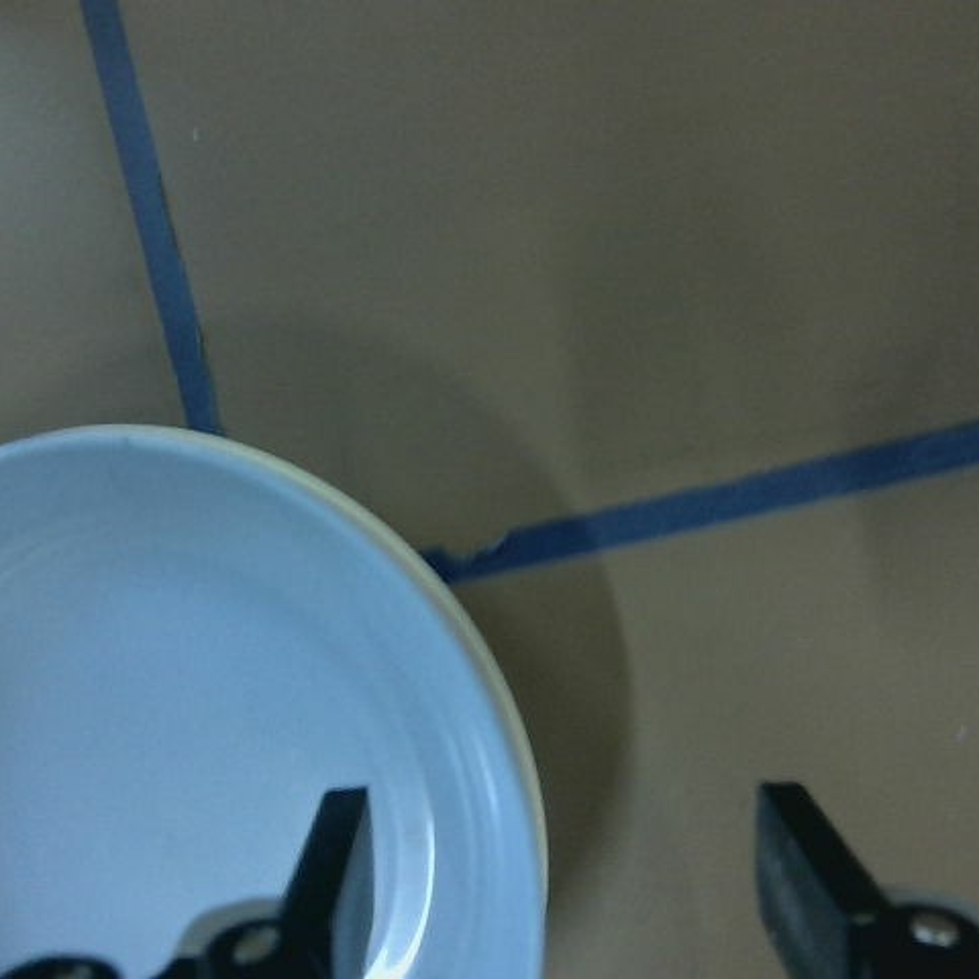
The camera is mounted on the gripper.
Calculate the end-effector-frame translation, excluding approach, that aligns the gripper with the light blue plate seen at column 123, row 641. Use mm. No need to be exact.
Left by 109 mm and up by 7 mm
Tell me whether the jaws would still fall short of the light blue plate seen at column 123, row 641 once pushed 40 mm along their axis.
Yes
